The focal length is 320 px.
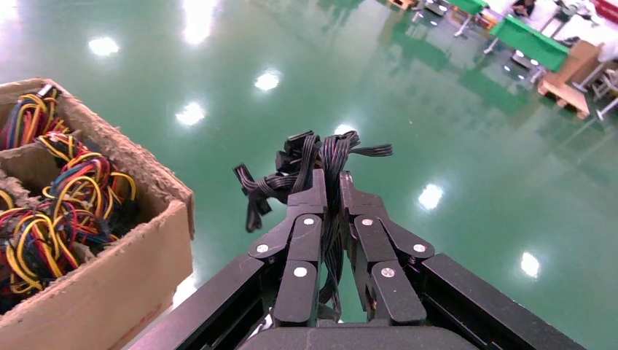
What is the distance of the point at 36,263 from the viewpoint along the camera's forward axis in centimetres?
27.5

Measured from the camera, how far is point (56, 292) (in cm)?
26.0

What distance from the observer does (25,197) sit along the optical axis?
321mm

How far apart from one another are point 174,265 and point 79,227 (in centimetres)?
12.8

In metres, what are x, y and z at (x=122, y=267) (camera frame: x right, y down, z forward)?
(-0.187, 0.088, 0.314)

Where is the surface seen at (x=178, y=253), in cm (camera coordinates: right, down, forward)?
(-16.5, 9.4, 39.6)

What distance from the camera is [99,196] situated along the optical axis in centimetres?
30.2

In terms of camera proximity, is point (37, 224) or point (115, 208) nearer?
point (37, 224)

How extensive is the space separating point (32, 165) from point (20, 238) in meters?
0.14

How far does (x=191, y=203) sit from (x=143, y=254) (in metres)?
0.08

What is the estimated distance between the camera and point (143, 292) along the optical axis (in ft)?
1.23

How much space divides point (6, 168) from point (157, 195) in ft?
0.50

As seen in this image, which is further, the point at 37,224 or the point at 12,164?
the point at 12,164

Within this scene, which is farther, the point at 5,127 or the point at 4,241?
the point at 5,127

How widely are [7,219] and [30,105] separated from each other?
0.15m

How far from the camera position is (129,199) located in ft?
1.25

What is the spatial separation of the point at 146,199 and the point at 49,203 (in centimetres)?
10.7

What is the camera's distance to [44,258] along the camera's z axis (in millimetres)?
277

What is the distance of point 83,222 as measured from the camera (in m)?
0.31

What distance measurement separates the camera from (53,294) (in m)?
0.26

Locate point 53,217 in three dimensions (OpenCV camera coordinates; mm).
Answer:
(-231, 35, 282)
